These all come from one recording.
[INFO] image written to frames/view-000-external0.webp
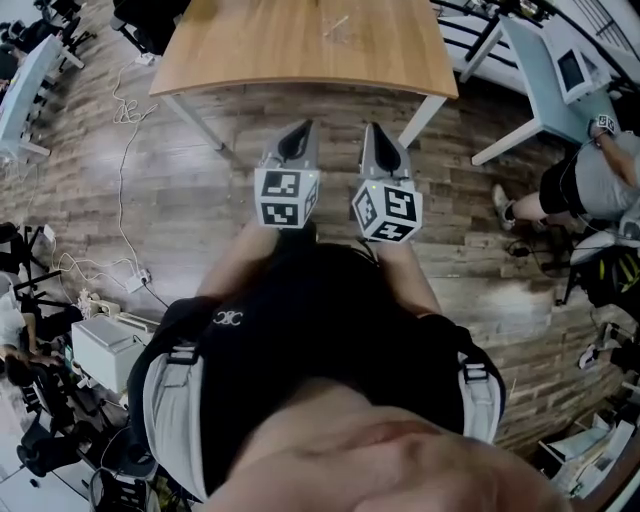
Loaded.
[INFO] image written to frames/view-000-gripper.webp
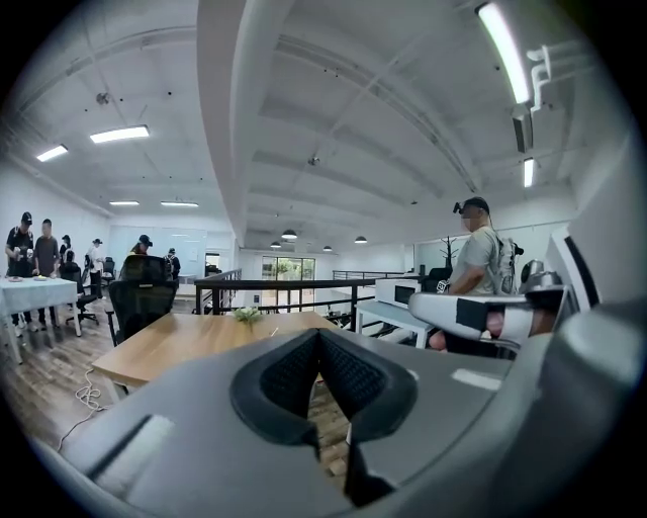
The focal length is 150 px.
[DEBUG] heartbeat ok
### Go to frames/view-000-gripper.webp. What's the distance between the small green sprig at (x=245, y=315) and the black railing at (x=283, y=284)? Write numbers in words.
Forty-seven centimetres

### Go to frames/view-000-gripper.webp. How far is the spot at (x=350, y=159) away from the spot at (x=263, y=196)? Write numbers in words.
Three hundred fourteen centimetres

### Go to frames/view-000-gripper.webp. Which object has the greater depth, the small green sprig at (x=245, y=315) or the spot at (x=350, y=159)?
The spot at (x=350, y=159)

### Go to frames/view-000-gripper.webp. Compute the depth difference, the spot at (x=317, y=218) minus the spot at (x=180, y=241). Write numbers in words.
Two hundred forty centimetres

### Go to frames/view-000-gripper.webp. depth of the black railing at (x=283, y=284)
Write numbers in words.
One hundred forty centimetres

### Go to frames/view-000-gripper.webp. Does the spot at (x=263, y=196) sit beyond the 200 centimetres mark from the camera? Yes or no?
Yes

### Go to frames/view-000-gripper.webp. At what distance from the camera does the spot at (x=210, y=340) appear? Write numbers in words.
Sixty-five centimetres

